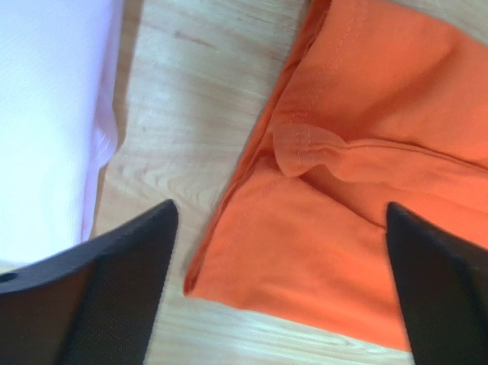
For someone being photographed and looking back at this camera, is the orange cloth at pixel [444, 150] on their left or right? left
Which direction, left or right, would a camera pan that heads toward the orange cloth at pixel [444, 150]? right
